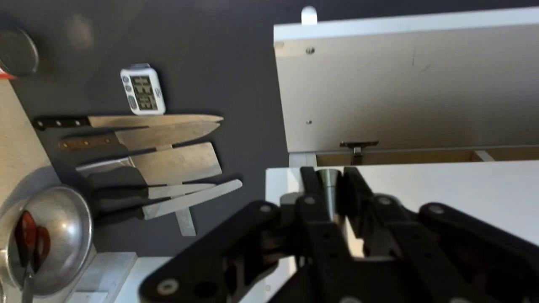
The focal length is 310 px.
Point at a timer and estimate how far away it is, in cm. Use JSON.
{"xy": [143, 90], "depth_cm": 52.9}
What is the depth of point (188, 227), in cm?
72.7
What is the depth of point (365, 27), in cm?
30.4
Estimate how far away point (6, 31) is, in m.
0.440
